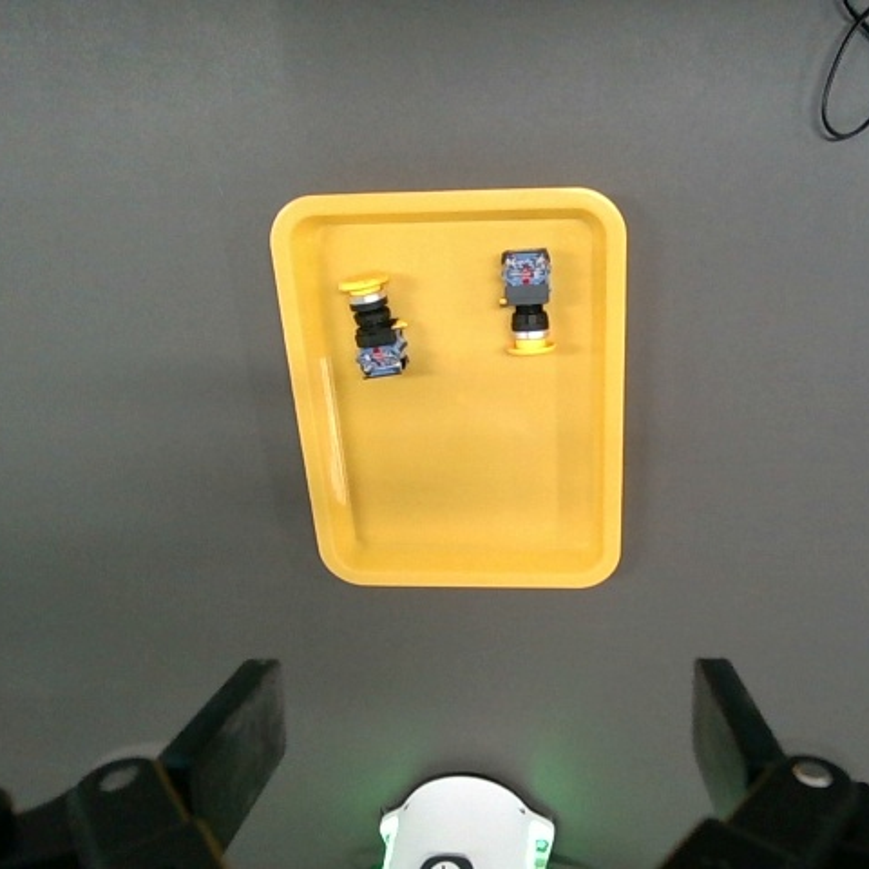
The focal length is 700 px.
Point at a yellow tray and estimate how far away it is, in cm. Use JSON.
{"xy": [466, 469], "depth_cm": 61.4}
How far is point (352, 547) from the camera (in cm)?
63.8
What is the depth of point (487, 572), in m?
0.63
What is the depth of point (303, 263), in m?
0.54
